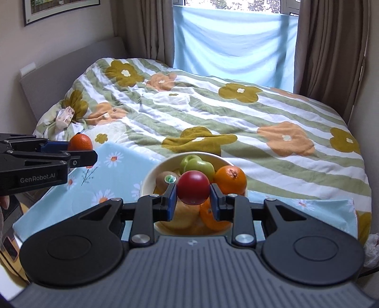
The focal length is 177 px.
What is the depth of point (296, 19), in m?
0.920
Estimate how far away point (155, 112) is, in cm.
96.1
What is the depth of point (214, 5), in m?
1.157
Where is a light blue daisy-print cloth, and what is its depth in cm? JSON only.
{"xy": [111, 175], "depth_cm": 39.3}
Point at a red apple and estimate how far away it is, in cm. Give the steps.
Pixel: (193, 188)
Opposite edges: (193, 170), (193, 205)
Size in the image = 205 − 170 = 35 px
True size ≈ 2.8 cm
Depth = focal length × true size ÷ size in the image = 177 × 2.8 ÷ 35 = 14.2 cm
